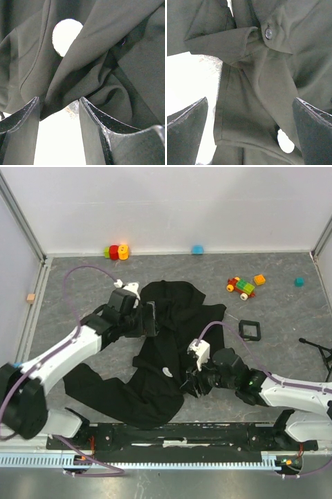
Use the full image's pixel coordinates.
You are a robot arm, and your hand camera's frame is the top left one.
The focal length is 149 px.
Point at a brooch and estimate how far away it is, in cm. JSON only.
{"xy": [66, 36], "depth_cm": 15.2}
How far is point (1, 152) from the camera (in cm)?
5.5
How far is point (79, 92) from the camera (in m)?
0.156
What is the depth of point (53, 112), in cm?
16.2
